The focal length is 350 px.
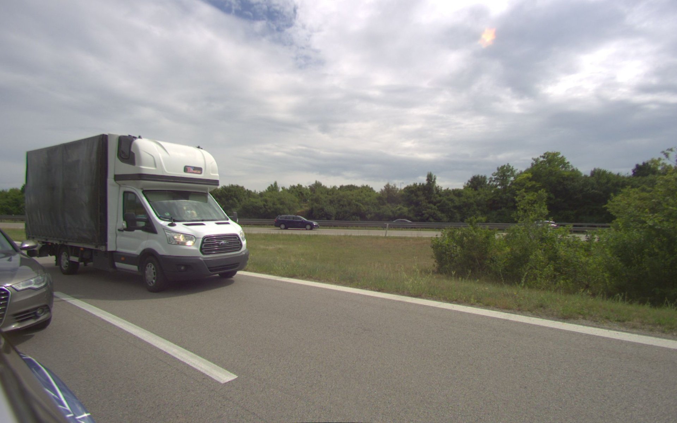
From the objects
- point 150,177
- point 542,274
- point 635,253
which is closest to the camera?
point 150,177

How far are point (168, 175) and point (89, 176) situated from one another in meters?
1.65

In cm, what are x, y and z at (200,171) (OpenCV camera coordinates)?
(-325, -92, 864)

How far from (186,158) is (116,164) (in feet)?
4.80

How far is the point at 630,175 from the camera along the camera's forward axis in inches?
2203

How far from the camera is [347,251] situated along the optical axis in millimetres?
20677

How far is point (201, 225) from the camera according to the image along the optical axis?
24.7 feet

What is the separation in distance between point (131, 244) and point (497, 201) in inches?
2319

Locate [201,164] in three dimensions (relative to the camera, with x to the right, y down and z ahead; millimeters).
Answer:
(-3264, -1109, 8688)

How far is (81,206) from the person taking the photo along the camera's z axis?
7790 mm

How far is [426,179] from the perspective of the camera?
199ft

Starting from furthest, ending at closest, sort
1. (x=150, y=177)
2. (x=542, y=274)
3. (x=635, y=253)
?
(x=542, y=274)
(x=635, y=253)
(x=150, y=177)

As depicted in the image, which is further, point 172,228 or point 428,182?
point 428,182

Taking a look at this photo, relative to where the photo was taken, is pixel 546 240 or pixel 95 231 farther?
pixel 546 240

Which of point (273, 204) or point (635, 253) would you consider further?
point (273, 204)

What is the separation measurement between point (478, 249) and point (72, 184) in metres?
12.9

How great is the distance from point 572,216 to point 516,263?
2016 inches

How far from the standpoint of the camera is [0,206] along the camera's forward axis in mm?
66294

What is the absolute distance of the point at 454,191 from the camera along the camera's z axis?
61848mm

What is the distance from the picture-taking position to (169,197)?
26.6 ft

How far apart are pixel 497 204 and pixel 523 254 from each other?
51.0 meters

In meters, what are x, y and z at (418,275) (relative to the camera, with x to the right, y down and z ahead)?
(3.34, 2.46, 13.77)

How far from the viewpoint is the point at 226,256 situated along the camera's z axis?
24.7ft
